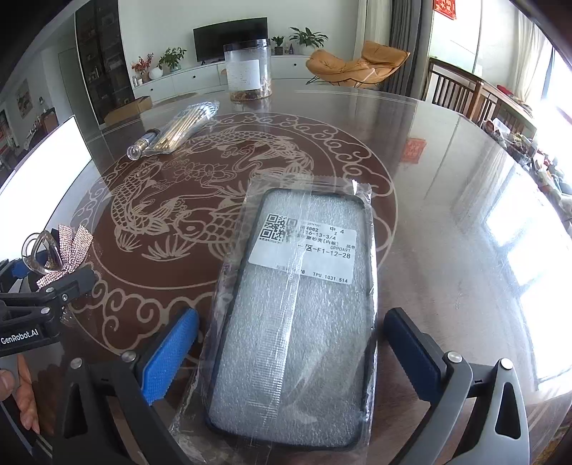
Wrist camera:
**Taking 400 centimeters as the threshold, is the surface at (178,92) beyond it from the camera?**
No.

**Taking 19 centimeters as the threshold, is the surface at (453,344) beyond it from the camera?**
No.

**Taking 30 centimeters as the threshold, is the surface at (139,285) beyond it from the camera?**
No.

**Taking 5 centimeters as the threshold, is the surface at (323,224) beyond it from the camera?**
Yes.

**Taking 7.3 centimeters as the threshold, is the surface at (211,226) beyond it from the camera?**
Yes.

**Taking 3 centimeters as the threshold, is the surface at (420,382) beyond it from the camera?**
Yes.

